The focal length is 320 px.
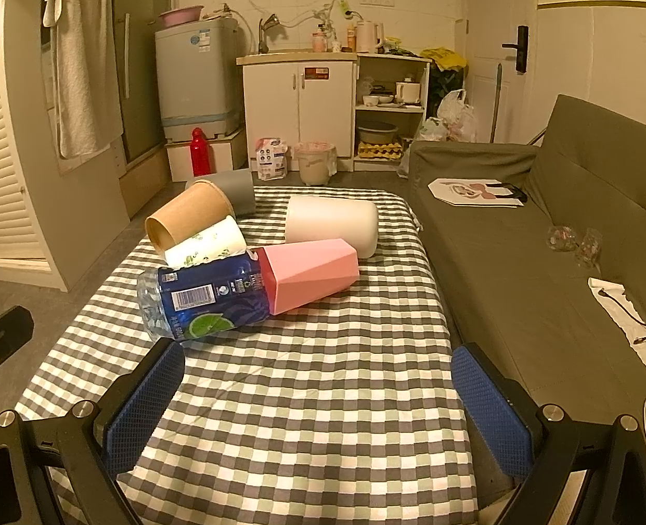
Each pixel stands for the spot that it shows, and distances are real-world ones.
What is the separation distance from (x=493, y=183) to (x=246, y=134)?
5.379ft

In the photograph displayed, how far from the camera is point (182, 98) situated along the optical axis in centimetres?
165.7

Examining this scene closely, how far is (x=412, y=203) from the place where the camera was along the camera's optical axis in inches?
44.72

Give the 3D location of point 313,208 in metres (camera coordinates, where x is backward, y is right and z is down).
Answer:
(-0.349, -0.011, -0.059)

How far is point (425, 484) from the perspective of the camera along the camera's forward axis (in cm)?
16.4

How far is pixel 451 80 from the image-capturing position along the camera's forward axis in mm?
1764

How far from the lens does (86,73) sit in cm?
87.3

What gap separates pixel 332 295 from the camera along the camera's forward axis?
325 millimetres

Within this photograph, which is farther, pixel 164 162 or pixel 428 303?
pixel 164 162

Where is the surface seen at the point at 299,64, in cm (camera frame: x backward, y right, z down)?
(-166.6, -13.9, -119.9)

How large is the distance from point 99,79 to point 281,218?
4.344 ft

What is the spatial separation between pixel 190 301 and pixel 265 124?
190.0 centimetres

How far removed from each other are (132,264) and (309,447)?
32.0 cm

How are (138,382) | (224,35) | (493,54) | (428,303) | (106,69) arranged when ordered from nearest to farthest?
1. (138,382)
2. (428,303)
3. (106,69)
4. (493,54)
5. (224,35)

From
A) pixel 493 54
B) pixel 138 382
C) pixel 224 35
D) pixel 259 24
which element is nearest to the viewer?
pixel 138 382

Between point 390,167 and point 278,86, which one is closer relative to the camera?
point 278,86

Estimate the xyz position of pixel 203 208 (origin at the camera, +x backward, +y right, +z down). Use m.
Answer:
(-0.352, -0.140, -0.062)

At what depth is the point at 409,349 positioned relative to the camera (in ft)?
0.863

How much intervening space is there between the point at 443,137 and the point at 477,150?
843mm

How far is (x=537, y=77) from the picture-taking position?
1034 millimetres

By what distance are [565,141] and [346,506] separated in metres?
1.211

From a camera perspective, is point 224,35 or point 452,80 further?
point 452,80

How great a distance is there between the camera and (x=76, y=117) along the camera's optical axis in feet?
3.009
